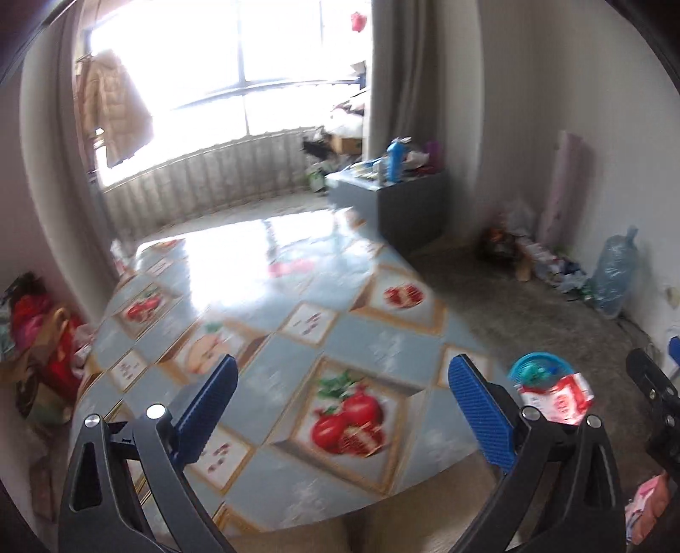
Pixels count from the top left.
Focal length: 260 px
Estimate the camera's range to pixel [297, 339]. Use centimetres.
Roughly 33.0 cm from the viewpoint.
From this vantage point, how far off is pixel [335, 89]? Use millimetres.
I'd say 1849 mm.
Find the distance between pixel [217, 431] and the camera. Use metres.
About 0.230 m from the camera.
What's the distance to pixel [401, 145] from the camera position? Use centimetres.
Around 95.7 cm.
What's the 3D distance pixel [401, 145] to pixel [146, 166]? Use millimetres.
I'd say 2071 mm.
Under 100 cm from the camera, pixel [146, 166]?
No
